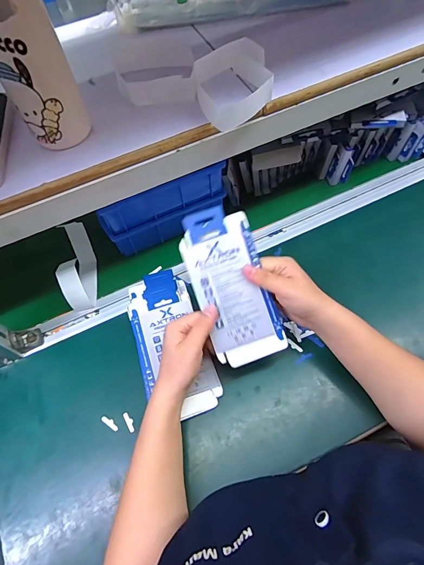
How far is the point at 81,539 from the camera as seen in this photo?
0.414 m

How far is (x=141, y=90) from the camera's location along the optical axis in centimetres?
40.3

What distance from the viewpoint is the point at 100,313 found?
1.808 feet

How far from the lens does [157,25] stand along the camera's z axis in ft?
1.609

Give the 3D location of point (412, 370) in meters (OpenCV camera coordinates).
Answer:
(0.234, 0.102, 0.414)

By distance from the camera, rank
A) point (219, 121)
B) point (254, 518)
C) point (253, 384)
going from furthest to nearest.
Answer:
point (253, 384)
point (219, 121)
point (254, 518)

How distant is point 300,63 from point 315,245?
1.519 feet

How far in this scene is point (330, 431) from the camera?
17.71 inches

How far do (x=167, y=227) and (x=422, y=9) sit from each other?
1.960ft

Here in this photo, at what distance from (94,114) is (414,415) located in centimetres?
50.6

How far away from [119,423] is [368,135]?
0.589 metres

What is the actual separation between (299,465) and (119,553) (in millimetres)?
220

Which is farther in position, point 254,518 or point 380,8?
point 380,8

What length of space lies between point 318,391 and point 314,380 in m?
0.016

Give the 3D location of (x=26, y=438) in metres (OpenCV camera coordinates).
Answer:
(-0.244, 0.205, 0.468)

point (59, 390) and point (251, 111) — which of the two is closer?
point (251, 111)

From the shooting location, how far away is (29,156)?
0.377m

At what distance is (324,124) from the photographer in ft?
1.762

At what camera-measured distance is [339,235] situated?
0.590 meters

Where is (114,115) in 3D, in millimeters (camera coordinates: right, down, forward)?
(-113, -193, 411)

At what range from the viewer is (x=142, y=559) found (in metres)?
0.345

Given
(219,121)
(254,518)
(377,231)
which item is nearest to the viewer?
(254,518)
